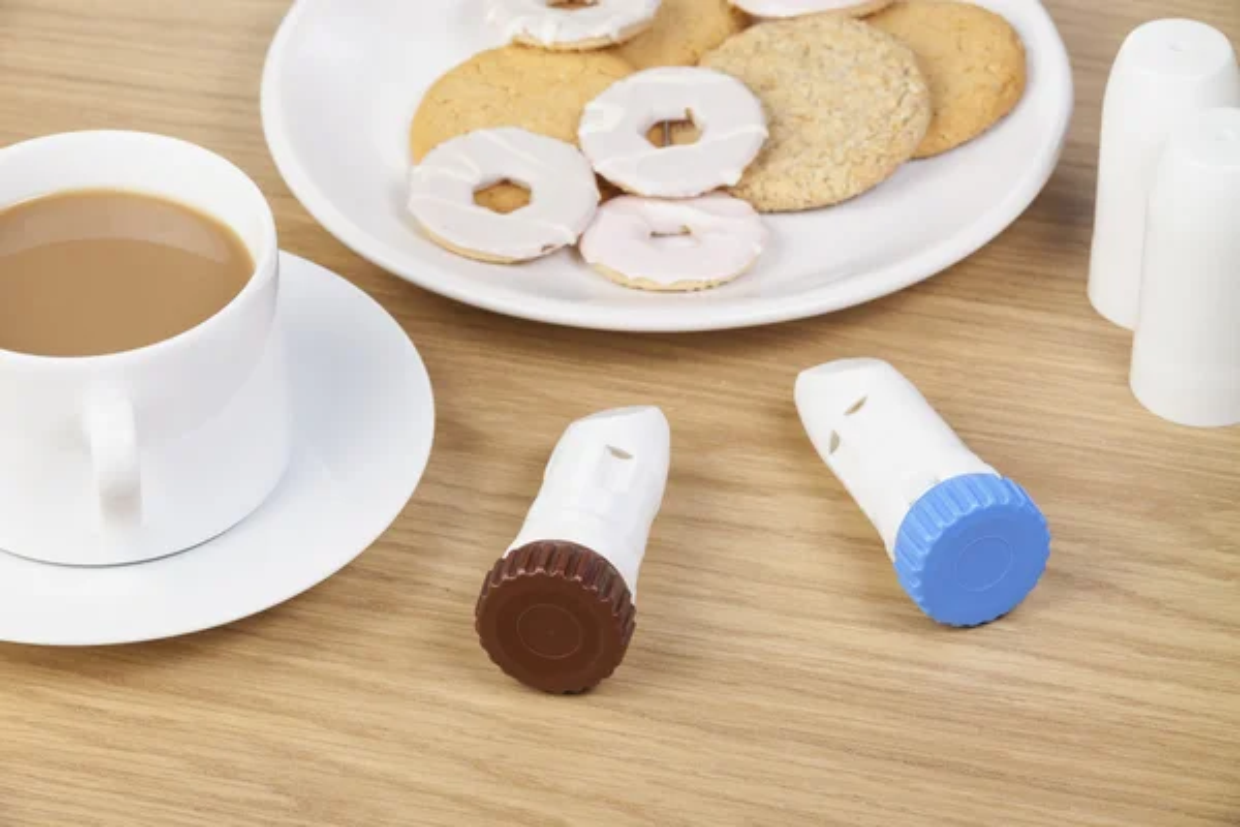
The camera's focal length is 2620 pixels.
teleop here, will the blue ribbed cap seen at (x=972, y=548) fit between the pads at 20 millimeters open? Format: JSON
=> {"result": false}
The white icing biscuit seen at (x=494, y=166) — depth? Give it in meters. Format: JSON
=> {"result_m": 0.718}
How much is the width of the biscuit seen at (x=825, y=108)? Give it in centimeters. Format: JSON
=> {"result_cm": 5.3}
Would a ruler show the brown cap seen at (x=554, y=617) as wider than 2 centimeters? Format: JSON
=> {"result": true}
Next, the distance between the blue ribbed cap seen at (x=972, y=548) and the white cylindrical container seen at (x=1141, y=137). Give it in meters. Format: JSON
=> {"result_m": 0.134}
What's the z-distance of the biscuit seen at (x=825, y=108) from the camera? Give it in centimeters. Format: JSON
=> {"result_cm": 74.4}
